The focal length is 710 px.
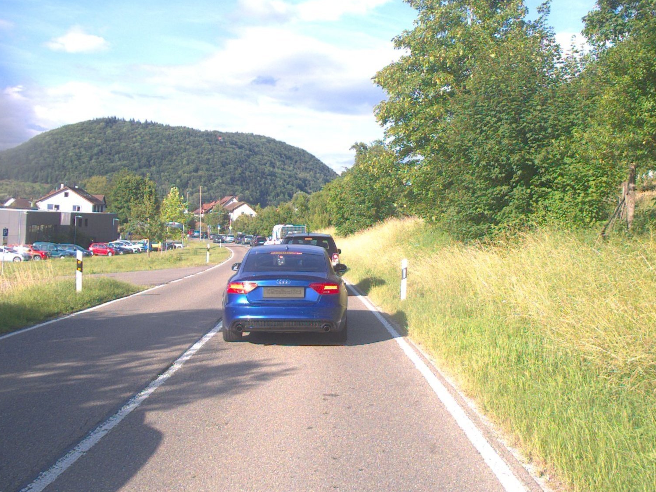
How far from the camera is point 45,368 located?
26.9 ft

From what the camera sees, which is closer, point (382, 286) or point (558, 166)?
point (382, 286)

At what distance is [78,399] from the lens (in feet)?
21.9

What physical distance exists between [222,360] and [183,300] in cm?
845

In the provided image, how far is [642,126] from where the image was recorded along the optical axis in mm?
12282

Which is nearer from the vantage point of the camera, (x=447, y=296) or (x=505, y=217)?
(x=447, y=296)

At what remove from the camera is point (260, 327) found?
31.5 ft

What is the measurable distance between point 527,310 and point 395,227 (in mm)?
43147

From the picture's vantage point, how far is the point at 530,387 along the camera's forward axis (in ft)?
21.9

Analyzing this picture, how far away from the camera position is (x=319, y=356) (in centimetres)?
935

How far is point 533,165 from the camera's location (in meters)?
23.4

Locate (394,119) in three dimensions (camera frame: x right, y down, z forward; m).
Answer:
(2.89, -5.23, 30.54)

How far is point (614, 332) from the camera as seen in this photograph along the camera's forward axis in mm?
7931

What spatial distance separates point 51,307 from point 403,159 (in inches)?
909

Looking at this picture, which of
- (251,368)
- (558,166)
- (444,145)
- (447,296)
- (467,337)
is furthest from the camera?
(444,145)

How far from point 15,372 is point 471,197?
18.5 meters

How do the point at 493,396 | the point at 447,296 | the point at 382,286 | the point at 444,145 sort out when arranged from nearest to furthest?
the point at 493,396
the point at 447,296
the point at 382,286
the point at 444,145

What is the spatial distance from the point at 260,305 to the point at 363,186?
54.0 meters

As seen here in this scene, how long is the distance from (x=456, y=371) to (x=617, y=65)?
693 centimetres

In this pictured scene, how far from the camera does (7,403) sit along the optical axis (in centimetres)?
650

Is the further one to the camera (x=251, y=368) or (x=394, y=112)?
(x=394, y=112)

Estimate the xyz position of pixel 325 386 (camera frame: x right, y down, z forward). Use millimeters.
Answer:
(-21, 1438, 7631)

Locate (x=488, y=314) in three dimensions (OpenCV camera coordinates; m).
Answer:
(2.52, 1.01, 11.03)
